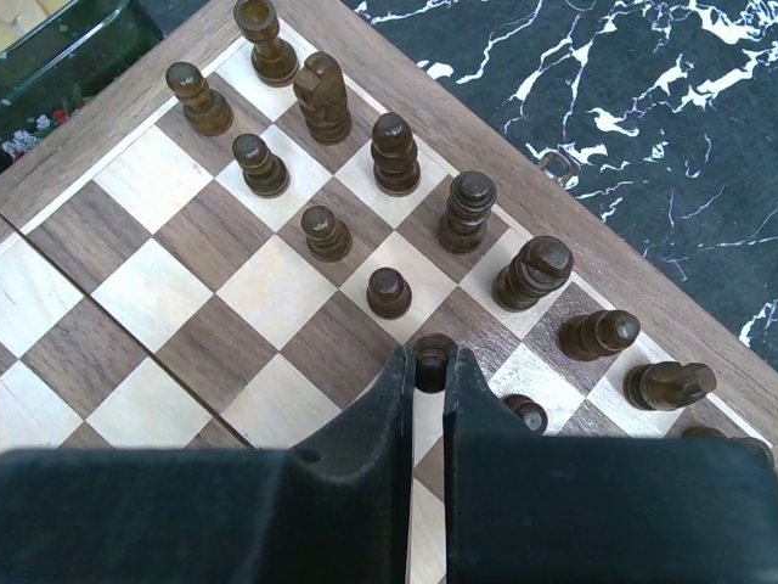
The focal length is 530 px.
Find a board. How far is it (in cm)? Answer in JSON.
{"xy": [127, 201], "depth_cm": 18.6}
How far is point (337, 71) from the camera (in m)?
0.166
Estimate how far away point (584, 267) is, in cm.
19.7
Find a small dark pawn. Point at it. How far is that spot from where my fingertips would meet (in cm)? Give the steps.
Where the fingertips would meet: at (435, 360), depth ≈ 14.9 cm
Small dark pawn: at (206, 106), depth ≈ 17.9 cm
Ahead = object depth − fingertip depth = 17.9 − 14.9 = 3.0 cm
Right of the fingertips ≈ -8.0 cm
Down from the fingertips ≈ -8.3 cm
Straight-line distance = √(ahead² + right² + down²) = √(3.0² + (-8.0)² + (-8.3)²) = 11.9 cm
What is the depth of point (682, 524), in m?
0.031
